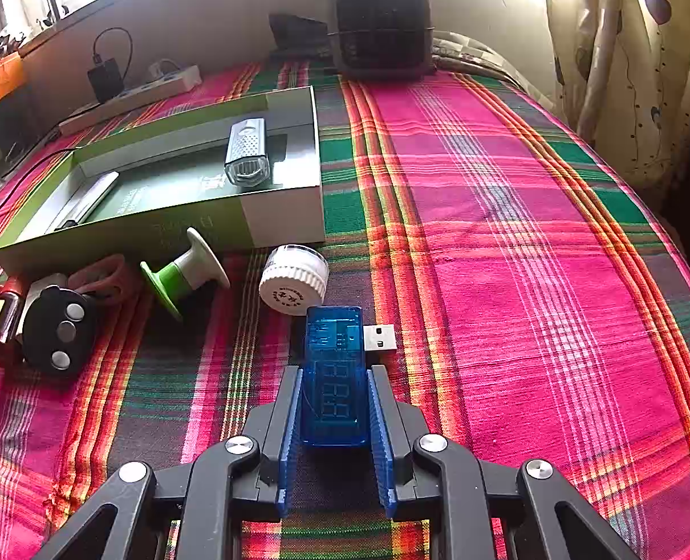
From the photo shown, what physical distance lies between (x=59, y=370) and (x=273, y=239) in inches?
5.21

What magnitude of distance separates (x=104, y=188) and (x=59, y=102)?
52.0 centimetres

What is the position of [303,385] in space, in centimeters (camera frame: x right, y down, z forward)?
(-1.4, 3.6, 11.5)

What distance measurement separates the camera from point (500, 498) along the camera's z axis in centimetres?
6.2

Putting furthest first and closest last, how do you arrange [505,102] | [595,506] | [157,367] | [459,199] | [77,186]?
[505,102], [77,186], [459,199], [157,367], [595,506]

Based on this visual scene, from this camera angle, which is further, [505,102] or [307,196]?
[505,102]

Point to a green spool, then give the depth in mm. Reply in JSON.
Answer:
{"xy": [185, 278], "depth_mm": 144}

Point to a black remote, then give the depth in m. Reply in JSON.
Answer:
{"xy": [59, 328], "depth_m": 0.130}

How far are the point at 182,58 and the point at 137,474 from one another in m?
0.633

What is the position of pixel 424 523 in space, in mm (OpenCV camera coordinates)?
(27, 80, 93)

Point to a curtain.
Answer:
(646, 49)

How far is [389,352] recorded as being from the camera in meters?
0.134

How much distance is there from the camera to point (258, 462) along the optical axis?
0.242 ft

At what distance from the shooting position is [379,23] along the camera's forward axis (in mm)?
308

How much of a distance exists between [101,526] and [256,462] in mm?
41

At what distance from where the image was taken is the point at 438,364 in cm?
13.2

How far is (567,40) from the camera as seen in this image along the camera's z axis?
0.335 m

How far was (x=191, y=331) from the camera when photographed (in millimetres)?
150

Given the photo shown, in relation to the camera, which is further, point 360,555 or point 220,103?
point 220,103

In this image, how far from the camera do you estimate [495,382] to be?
0.124 metres

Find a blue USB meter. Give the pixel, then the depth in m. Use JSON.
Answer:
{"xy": [334, 339], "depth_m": 0.126}

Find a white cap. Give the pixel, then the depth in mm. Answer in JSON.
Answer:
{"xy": [292, 281], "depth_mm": 136}
